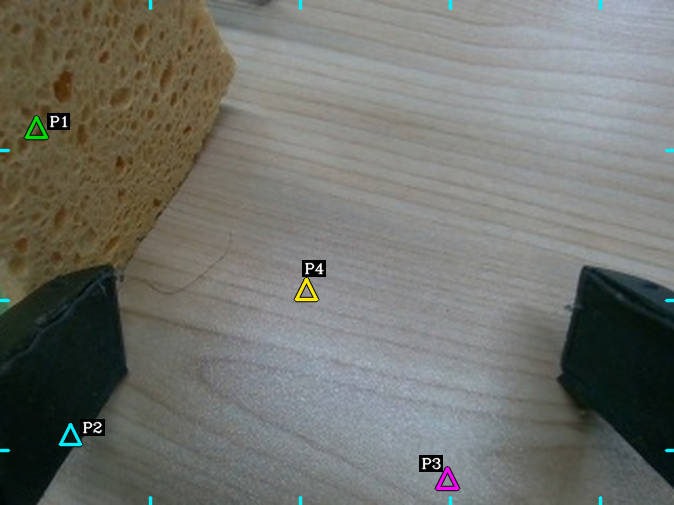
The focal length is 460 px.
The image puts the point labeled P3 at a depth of three inches.
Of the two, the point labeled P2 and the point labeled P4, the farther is the point labeled P4.
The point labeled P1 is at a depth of three inches.
